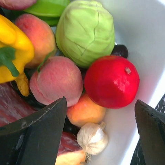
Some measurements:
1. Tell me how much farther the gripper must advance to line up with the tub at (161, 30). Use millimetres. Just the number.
93
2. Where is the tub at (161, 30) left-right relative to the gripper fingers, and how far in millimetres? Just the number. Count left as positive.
-78
